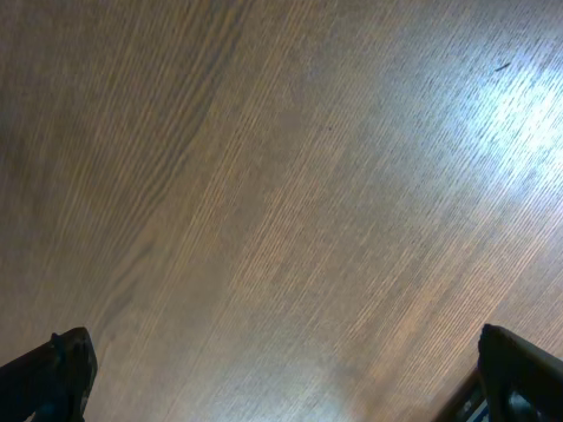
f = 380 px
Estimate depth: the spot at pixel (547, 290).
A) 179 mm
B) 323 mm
B
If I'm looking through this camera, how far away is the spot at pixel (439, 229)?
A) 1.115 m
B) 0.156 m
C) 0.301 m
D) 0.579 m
C
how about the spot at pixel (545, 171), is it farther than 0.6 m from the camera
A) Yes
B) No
B
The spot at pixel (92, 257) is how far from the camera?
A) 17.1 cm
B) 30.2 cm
B
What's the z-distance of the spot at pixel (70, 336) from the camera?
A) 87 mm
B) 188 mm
A
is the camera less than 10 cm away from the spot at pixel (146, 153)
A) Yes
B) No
B
